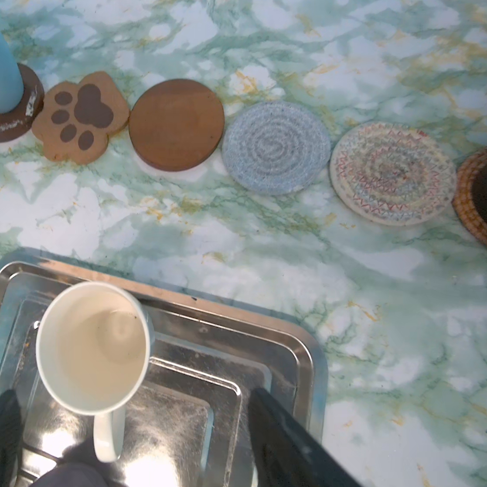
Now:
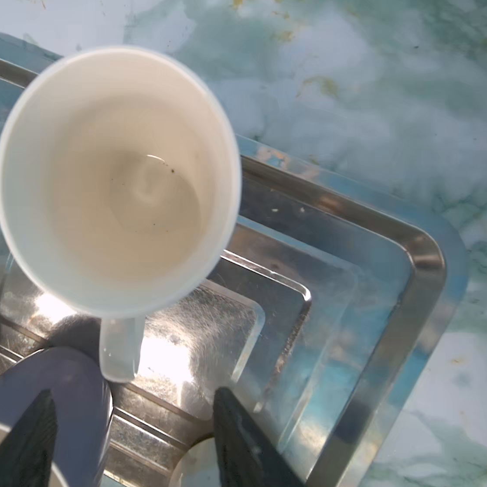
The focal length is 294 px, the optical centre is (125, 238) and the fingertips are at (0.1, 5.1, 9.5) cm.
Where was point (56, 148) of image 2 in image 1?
[62, 325]
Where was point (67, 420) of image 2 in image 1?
out of view
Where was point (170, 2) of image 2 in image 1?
[122, 222]
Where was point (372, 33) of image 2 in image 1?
[233, 226]
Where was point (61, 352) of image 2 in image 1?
[71, 467]
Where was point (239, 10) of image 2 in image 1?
[160, 222]
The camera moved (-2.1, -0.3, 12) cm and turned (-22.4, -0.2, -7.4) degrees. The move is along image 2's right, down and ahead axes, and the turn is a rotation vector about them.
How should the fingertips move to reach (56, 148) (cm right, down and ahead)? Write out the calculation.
Match in image 1: (62, 325)
Lens distortion: small, but non-square pixels can throw off triangulation
Depth by eye: about 11.8 cm
Right of the camera: about -2.8 cm
Down from the camera: about -3.4 cm
Offset = (right, down, depth) - fingertips = (-2.8, -3.4, 11.8) - (0.1, 5.1, 9.5) = (-2.9, -8.5, 2.3) cm
Would closing now pinch that exact spot? no
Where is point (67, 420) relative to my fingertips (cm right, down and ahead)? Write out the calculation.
Match in image 1: out of view, so can't triangulate
Depth by eye: about 14.7 cm
Right of the camera: about -2.9 cm
Down from the camera: about 8.5 cm
Offset = (right, down, depth) - fingertips = (-2.9, 8.5, 14.7) - (0.1, 5.1, 9.5) = (-3.0, 3.4, 5.2) cm
Would closing now pinch that exact spot? no
